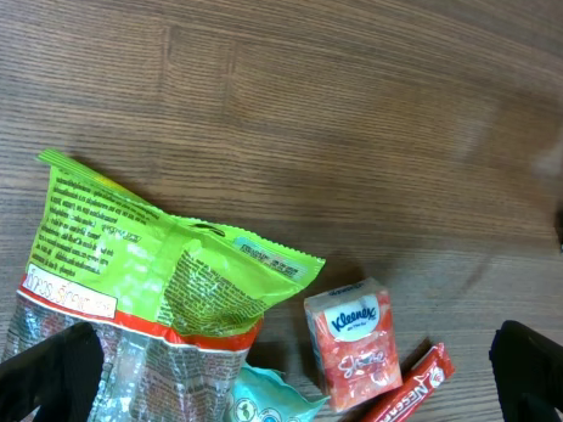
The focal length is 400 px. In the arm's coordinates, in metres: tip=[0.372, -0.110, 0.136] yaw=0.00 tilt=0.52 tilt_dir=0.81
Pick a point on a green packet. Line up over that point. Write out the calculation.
Green packet: at (174, 280)
Going straight down, the gripper lands at: (216, 252)
Gap right in the picture: about -0.020 m
Gap up in the picture: about -0.011 m
Picture right, in the arm's axes = (cos(yaw), sin(yaw)) = (cos(0.00), sin(0.00)) = (1.000, 0.000)
Picture up, in the arm's axes = (-sin(yaw), cos(yaw)) = (0.000, 1.000)
Move = gap right * picture right + gap up * picture up = -0.020 * (1.000, 0.000) + (-0.011) * (0.000, 1.000) = (-0.020, -0.011) m
New position = tip + move = (0.372, -0.110) + (-0.020, -0.011) = (0.352, -0.121) m
Distance to move = sqrt((-0.020)^2 + (-0.011)^2) = 0.023 m
Already lined up (within 0.02 m)? 0.023 >= 0.02, so no
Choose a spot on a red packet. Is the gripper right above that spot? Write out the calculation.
Red packet: at (348, 311)
Going straight down, the gripper lands at: (216, 252)
Gap right in the picture: about 0.083 m
Gap up in the picture: about -0.045 m
Picture right, in the arm's axes = (cos(yaw), sin(yaw)) = (cos(0.00), sin(0.00)) = (1.000, 0.000)
Picture up, in the arm's axes = (-sin(yaw), cos(yaw)) = (0.000, 1.000)
Move = gap right * picture right + gap up * picture up = 0.083 * (1.000, 0.000) + (-0.045) * (0.000, 1.000) = (0.083, -0.045) m
New position = tip + move = (0.372, -0.110) + (0.083, -0.045) = (0.455, -0.155) m
Distance to move = sqrt(0.083^2 + (-0.045)^2) = 0.094 m
Lined up (within 0.02 m)? 0.094 >= 0.02, so no
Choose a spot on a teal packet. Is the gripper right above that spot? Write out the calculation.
Teal packet: at (266, 401)
Going straight down, the gripper lands at: (216, 252)
Gap right in the picture: about 0.032 m
Gap up in the picture: about -0.095 m
Picture right, in the arm's axes = (cos(yaw), sin(yaw)) = (cos(0.00), sin(0.00)) = (1.000, 0.000)
Picture up, in the arm's axes = (-sin(yaw), cos(yaw)) = (0.000, 1.000)
Move = gap right * picture right + gap up * picture up = 0.032 * (1.000, 0.000) + (-0.095) * (0.000, 1.000) = (0.032, -0.095) m
New position = tip + move = (0.372, -0.110) + (0.032, -0.095) = (0.404, -0.205) m
Distance to move = sqrt(0.032^2 + (-0.095)^2) = 0.100 m
Lined up (within 0.02 m)? 0.100 >= 0.02, so no
